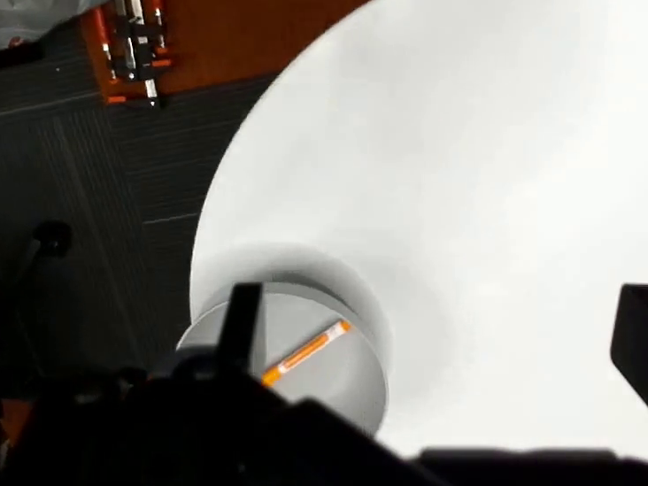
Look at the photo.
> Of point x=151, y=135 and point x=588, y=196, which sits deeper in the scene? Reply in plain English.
Between point x=151, y=135 and point x=588, y=196, the more distant from the lens is point x=151, y=135.
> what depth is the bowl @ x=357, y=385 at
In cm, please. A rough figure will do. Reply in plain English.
Along the camera's viewing axis, the bowl @ x=357, y=385 is 54 centimetres out.
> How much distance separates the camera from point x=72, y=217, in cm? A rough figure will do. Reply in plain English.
Along the camera's viewing axis, point x=72, y=217 is 137 centimetres out.
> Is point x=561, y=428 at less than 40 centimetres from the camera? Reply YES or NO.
NO
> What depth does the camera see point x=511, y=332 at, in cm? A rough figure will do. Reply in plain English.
The camera is separated from point x=511, y=332 by 55 centimetres.
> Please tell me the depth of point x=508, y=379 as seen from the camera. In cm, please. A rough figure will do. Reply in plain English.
The estimated depth of point x=508, y=379 from the camera is 56 centimetres.
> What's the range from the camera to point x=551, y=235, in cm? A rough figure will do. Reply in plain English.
In camera coordinates, point x=551, y=235 has a depth of 51 centimetres.
